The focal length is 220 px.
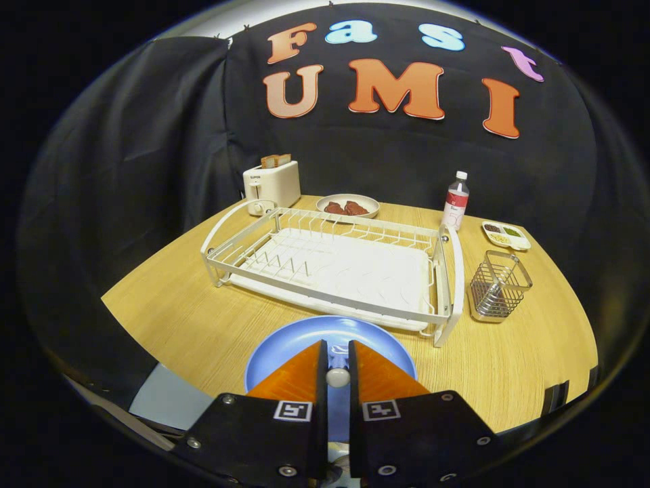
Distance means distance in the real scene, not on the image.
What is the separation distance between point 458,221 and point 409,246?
19.0cm

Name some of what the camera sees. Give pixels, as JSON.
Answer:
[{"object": "spoon", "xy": [338, 377]}, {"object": "light wood-grain tabletop", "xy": [519, 366]}]

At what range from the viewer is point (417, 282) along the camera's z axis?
0.362 meters

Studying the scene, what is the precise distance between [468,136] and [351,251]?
65.3 centimetres

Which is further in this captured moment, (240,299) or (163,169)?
(163,169)

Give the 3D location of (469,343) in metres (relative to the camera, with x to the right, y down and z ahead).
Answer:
(0.208, 0.164, 0.239)

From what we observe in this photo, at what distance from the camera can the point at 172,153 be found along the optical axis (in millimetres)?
694

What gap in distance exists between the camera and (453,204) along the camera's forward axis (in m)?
0.498

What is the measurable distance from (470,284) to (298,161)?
0.814 m

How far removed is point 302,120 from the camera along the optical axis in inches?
30.20

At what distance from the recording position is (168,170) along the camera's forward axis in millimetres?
716

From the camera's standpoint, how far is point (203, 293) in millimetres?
361

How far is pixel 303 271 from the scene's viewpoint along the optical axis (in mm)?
403

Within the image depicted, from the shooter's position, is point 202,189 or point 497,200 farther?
point 202,189

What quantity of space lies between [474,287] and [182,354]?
48.4cm

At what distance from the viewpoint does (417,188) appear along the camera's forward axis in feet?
2.490

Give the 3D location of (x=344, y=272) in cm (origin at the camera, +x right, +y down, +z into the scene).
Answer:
(3.5, 6.0, 39.8)
